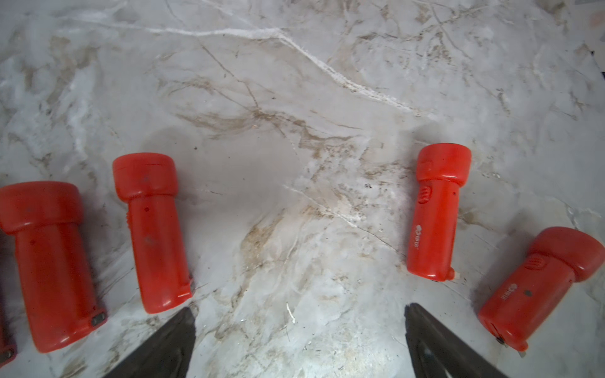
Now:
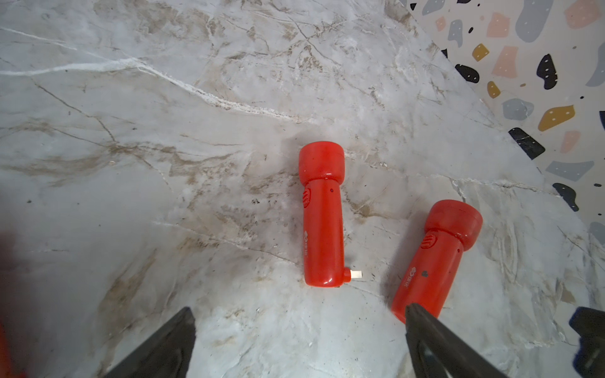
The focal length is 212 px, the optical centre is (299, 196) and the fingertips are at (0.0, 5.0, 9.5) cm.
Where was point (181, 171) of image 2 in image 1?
[308, 144]
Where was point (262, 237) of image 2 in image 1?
[370, 220]
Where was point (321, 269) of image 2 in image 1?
[427, 262]
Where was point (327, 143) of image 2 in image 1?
[457, 146]
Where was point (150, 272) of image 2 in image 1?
[278, 226]
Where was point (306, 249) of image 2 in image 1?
[417, 242]
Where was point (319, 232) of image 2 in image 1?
[432, 229]
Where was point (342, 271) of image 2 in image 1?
[448, 270]
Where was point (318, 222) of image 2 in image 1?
[433, 220]
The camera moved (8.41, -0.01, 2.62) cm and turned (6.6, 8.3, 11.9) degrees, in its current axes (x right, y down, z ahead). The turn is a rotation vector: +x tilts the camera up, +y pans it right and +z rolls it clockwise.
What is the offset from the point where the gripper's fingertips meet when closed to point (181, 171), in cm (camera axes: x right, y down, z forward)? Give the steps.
Match in image 1: (308, 144)
Lens distortion: small
Corrected for the turn = (308, 144) rotated by (-6.6, -8.3, -11.9) degrees = (269, 171)
Disparity in x = 269 - 181 = 88 px
Pixels from centre = 269 - 299 = -30 px
Depth = (focal length * move right - pixels from centre * move ahead) / disparity = (212 * 8.41 - (-30) * 2.62) / 88 = (1782.92 - (-78.6)) / 88 = 1861.52 / 88 = 21.2 cm
Right of the camera = (x - centre x) * depth / focal length = (181 - 299) * 21.2 / 212 = -11.8 cm
Down from the camera = (y - centre y) * depth / focal length = (171 - 196) * 21.2 / 212 = -2.5 cm
Offset = (right, down, depth) - fingertips = (-11.8, -2.5, 21.2) - (0.0, 5.0, 9.5) = (-11.8, -7.5, 11.7) cm
If I closed now, would that point be between the fingertips? no
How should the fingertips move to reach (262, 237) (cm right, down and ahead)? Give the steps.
Match in image 1: (370, 220)
Lens distortion: small
Corrected for the turn = (370, 220) rotated by (-6.6, -8.3, -11.9) degrees = (344, 232)
Disparity in x = 344 - 262 = 82 px
Pixels from centre = 344 - 299 = 45 px
Depth = (focal length * move right - pixels from centre * move ahead) / disparity = (212 * 8.41 - 45 * 2.62) / 82 = (1782.92 - 117.9) / 82 = 1665.02 / 82 = 20.3 cm
Right of the camera ≈ -3.5 cm
Down from the camera ≈ 3.7 cm
Offset = (right, down, depth) - fingertips = (-3.5, 3.7, 20.3) - (0.0, 5.0, 9.5) = (-3.5, -1.3, 10.8) cm
If I closed now, would that point be between the fingertips? no
